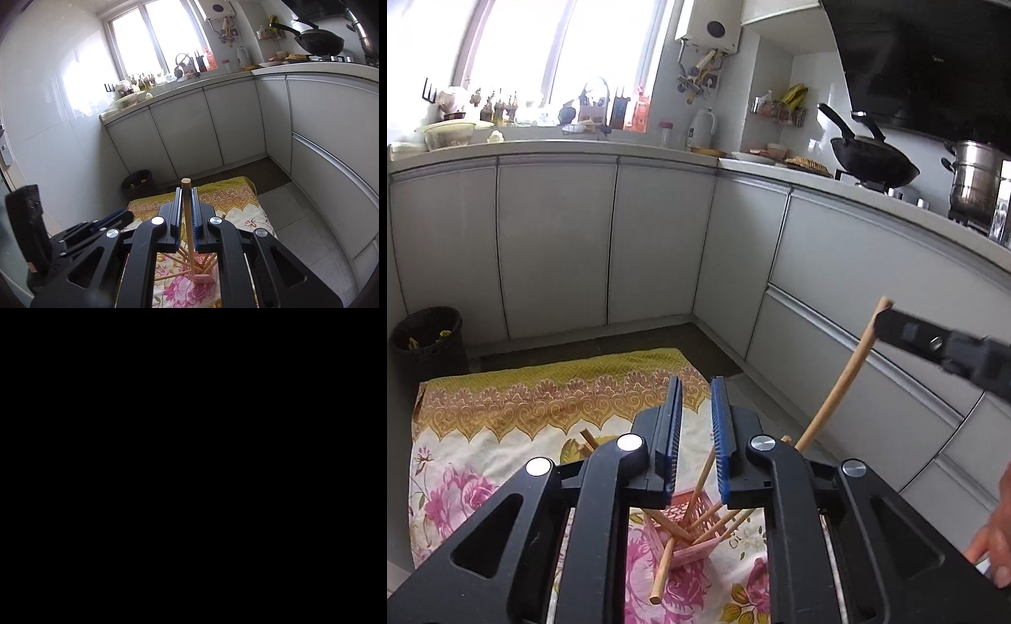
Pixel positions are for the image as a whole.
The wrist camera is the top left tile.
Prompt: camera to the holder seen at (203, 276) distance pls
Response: 24.8 cm

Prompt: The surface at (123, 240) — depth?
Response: 6.7 cm

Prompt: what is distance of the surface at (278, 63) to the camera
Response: 79.5 cm

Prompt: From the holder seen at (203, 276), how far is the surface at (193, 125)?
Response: 94.3 cm

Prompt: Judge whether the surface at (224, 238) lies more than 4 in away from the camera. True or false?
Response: false

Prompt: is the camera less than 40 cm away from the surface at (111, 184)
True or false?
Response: false

